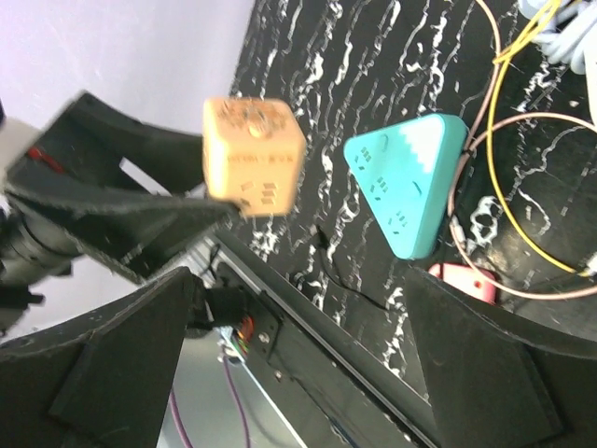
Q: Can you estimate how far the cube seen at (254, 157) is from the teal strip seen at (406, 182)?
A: 0.184m
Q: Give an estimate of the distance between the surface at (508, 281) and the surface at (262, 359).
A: 0.366m
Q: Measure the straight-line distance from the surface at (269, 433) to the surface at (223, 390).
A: 0.134m
